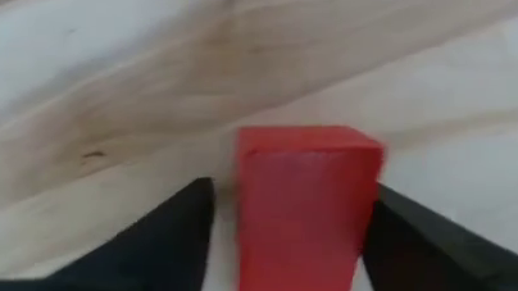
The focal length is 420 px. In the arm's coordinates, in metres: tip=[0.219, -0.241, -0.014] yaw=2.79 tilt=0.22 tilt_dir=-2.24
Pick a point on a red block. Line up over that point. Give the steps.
Red block: at (304, 214)
Spot straight below the gripper: (286, 197)
Gap right in the image ≈ 0.000 m
Gap up in the image ≈ 0.003 m
Image right, in the arm's axes = (cos(yaw), sin(yaw)) = (cos(2.79), sin(2.79)) = (-0.939, 0.344)
Image up, in the arm's axes = (-sin(yaw), cos(yaw)) = (-0.344, -0.939)
Move = gap right × image right + gap up × image up = 0.000 × (-0.939, 0.344) + 0.003 × (-0.344, -0.939) = (-0.001, -0.003) m
New position = tip + move = (0.219, -0.241) + (-0.001, -0.003) = (0.218, -0.244) m
Distance to move = √((-0.001)² + (-0.003)²) = 0.003 m
Lined up already (within 0.02 m)? 0.003 < 0.02, so yes
